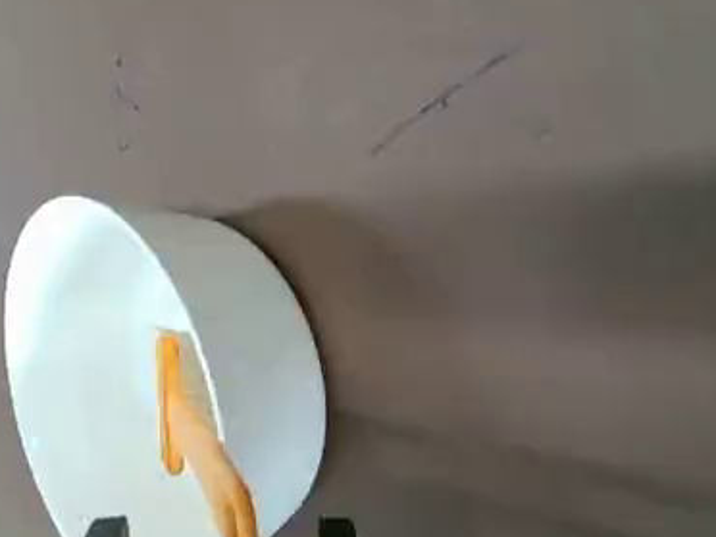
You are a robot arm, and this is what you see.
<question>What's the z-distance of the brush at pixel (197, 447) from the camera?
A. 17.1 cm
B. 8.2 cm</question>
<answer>A.</answer>
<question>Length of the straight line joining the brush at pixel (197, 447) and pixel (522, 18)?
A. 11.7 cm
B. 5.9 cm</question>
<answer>A.</answer>
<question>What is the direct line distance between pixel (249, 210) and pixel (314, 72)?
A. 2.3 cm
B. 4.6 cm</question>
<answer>B.</answer>
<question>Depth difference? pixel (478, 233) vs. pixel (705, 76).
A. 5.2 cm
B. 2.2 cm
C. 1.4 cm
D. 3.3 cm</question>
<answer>D.</answer>
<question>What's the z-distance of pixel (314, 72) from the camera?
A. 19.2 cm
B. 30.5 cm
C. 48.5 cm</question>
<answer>A.</answer>
